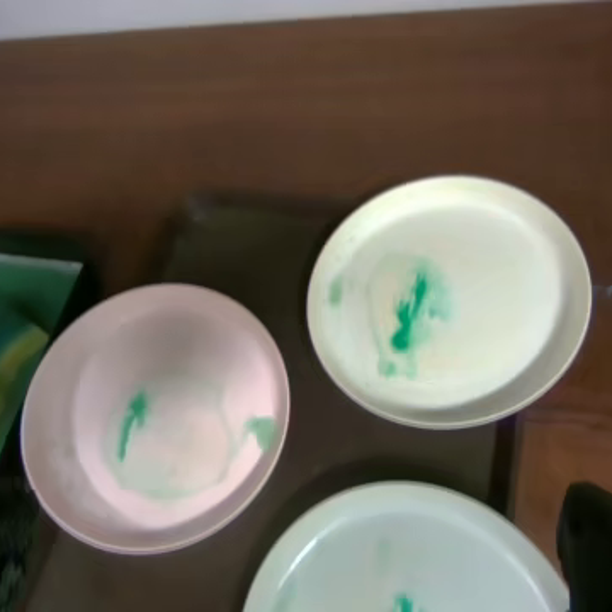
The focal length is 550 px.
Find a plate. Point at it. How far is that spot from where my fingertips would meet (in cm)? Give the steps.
Where the fingertips would meet: at (291, 506), depth: about 9.5 cm
Plate: at (155, 419), depth: about 39.9 cm
Forward = object depth - fingertip depth = 39.9 - 9.5 = 30.4 cm
Right of the fingertips: about -9.9 cm
Down from the fingertips: about 4.8 cm
Straight-line distance = sqrt(forward^2 + right^2 + down^2) = sqrt(30.4^2 + (-9.9)^2 + 4.8^2) = 32.3 cm
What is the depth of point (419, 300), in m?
0.397
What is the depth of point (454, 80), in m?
0.518
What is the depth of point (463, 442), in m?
0.357
